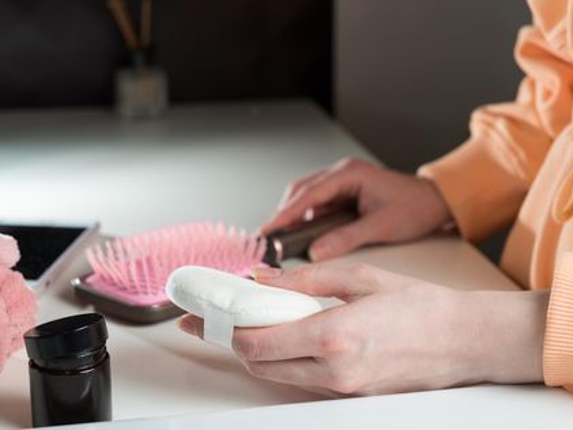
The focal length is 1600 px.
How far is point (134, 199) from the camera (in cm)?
143.1
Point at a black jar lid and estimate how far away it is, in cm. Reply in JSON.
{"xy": [66, 336], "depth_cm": 91.0}
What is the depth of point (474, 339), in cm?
96.7
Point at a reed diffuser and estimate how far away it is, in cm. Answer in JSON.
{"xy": [142, 68], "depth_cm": 189.9}
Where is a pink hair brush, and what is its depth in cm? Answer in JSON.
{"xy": [176, 248], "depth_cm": 116.4}
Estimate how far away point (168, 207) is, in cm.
140.5
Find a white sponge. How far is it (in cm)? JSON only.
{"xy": [234, 302], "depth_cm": 94.5}
